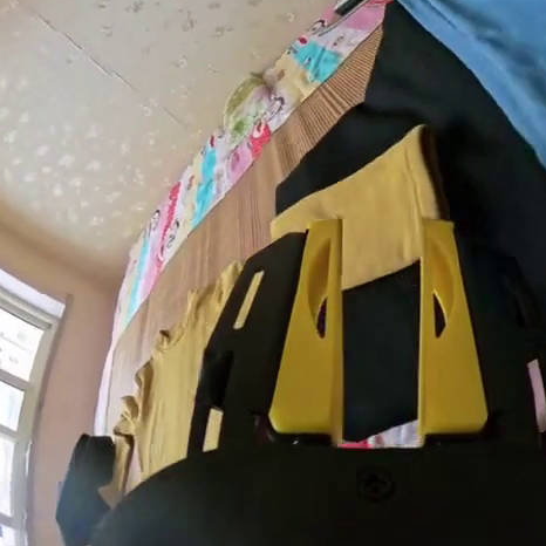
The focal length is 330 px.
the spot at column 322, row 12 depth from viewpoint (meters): 1.121
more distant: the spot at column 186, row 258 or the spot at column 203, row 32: spot at column 203, row 32
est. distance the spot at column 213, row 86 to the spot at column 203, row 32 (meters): 0.248
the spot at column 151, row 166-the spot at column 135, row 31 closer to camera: spot at column 135, row 31
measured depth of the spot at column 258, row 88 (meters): 1.124
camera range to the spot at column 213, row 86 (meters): 1.364
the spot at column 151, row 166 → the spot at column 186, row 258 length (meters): 0.879
